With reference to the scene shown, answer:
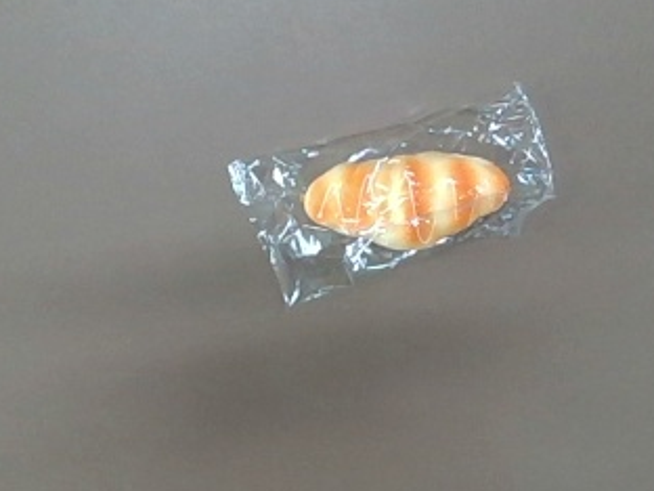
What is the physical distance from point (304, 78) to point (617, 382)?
30.7 cm

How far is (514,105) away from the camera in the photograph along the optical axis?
0.543m

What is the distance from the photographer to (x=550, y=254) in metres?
0.566

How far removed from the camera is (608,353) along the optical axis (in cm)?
58.2

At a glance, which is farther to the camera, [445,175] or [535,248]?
[535,248]

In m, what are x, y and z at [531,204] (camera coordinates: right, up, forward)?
(0.137, 0.027, 0.555)

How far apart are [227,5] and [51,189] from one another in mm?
172

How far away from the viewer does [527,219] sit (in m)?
0.559

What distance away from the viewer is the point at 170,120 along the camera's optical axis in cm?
53.9

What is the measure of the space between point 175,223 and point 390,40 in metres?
0.189

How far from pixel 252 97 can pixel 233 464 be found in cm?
26.4

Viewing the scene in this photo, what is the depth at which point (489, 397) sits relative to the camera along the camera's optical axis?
585 mm

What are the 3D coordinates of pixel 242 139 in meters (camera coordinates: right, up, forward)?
(-0.057, 0.071, 0.543)

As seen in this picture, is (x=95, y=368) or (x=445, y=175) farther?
(x=95, y=368)

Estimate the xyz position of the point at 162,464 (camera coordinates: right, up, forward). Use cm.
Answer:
(-12.1, -16.1, 59.0)

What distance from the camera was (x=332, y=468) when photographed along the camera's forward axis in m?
0.593

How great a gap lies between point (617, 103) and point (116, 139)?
1.096 feet

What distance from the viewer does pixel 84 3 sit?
52.1 centimetres

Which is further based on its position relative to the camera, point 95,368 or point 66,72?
point 95,368

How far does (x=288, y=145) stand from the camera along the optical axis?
54.4 cm

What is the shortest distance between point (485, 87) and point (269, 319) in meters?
0.215
